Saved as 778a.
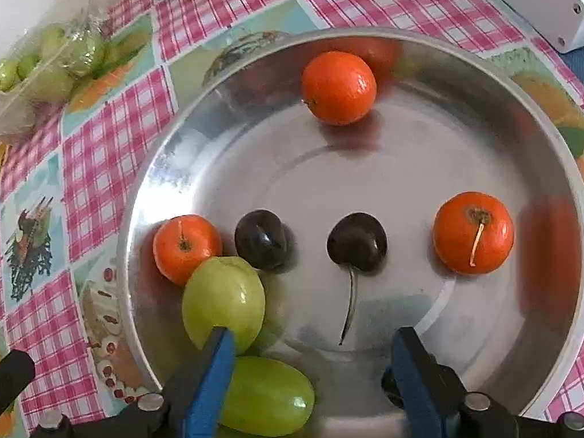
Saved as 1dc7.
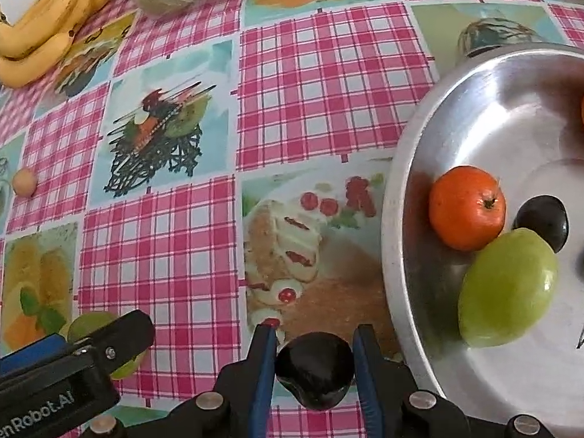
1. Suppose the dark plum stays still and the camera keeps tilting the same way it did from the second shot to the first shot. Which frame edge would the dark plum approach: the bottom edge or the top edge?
the top edge
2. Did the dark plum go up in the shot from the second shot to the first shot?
yes
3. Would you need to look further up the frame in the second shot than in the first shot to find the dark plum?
no
